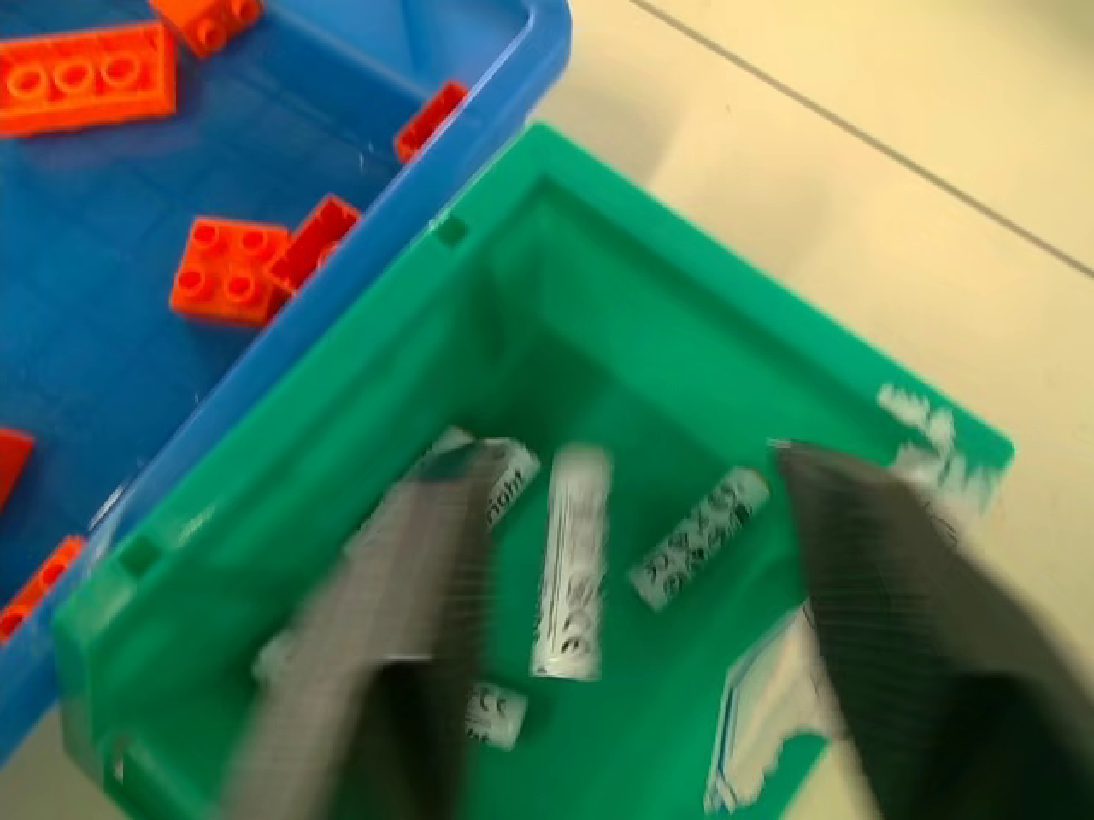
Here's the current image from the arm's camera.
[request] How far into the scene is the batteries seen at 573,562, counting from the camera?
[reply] 168 mm
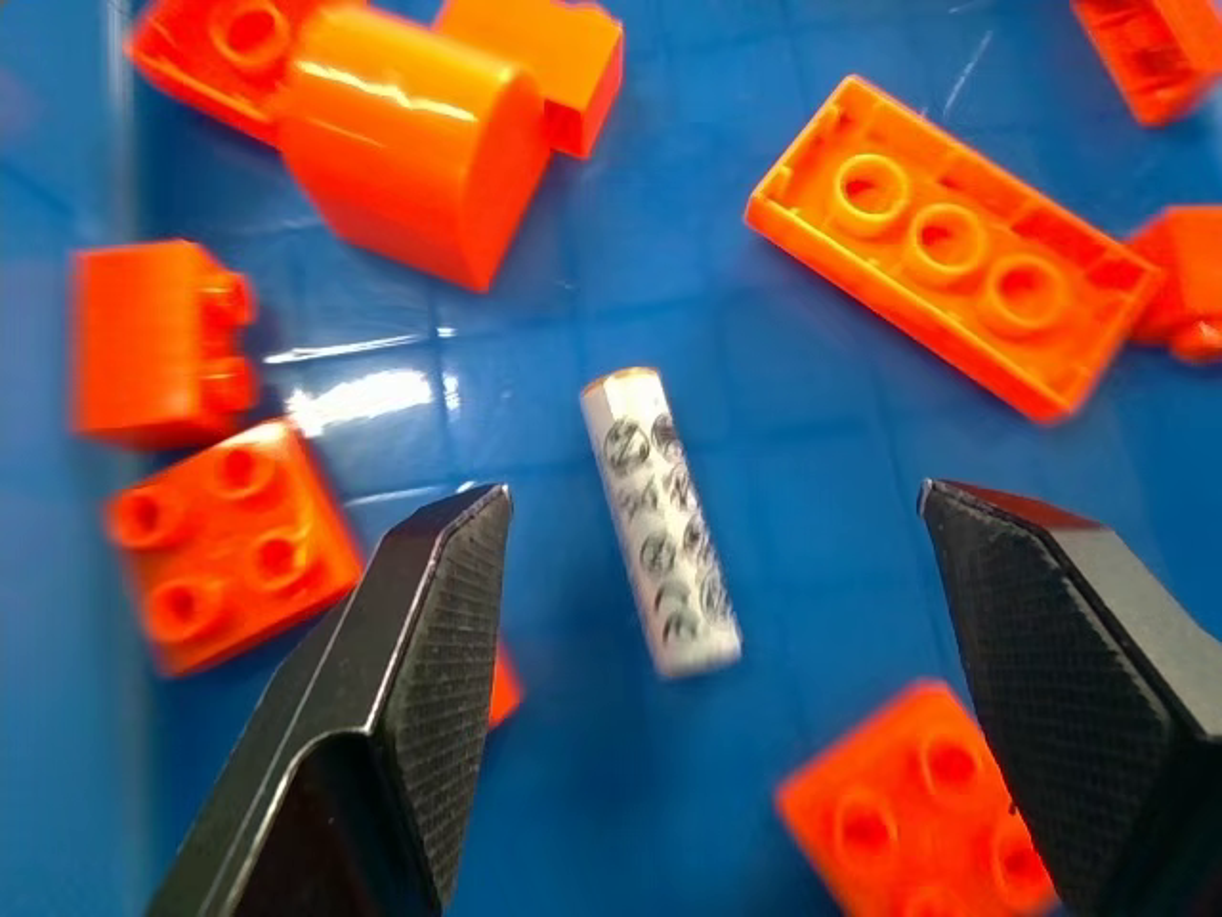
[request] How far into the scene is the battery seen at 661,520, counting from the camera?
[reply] 118 mm
